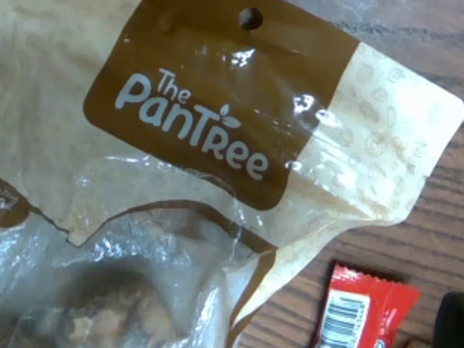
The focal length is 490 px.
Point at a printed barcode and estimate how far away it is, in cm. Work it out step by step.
Location: (346, 308)
Endpoints: (321, 324), (360, 334)
Size in pixels = √((360 − 321)² + (334 − 324)²) = 40 px
Real size ≈ 1.5 cm
Depth = focal length × real size ÷ size in pixels = 490 × 1.5 ÷ 40 = 18.4 cm
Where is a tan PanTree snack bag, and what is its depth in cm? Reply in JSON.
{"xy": [203, 135], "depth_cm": 15.4}
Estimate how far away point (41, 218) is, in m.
0.180
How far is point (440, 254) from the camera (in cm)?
19.1
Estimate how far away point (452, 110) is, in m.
0.161
